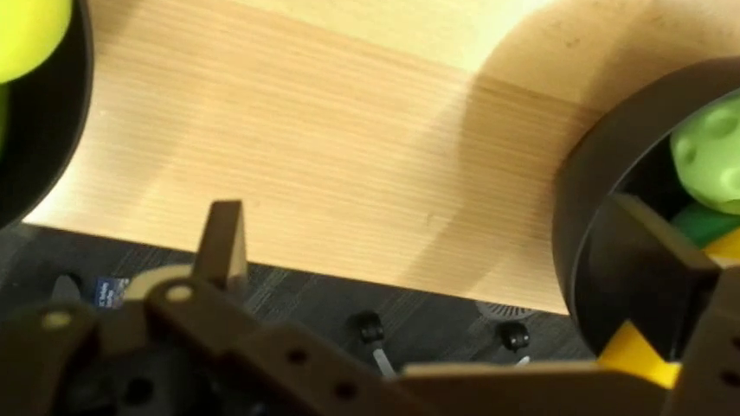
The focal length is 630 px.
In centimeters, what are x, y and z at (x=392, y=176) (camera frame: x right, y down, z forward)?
(1.0, -1.5, 30.6)

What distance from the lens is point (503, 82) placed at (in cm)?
29.5

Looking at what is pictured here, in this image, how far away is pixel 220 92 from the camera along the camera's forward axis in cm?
27.3

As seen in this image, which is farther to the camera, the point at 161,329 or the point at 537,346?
the point at 537,346

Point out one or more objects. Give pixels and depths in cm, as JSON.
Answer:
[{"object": "black bowl", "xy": [611, 119], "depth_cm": 30.6}]

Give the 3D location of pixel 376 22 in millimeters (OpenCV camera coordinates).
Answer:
(2, -79, 271)

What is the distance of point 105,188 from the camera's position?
11.11 inches

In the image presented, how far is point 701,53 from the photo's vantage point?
307 millimetres

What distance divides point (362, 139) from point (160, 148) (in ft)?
0.30

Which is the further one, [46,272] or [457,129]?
[46,272]

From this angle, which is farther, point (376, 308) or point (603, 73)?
point (376, 308)

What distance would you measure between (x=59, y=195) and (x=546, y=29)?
0.760 feet

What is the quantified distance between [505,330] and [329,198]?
3.636 feet

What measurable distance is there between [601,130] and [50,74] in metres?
0.24

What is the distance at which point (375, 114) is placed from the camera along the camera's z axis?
29.0 cm

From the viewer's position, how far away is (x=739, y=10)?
0.30 meters

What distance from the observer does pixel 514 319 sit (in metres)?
1.33

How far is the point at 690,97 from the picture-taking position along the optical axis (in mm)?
274
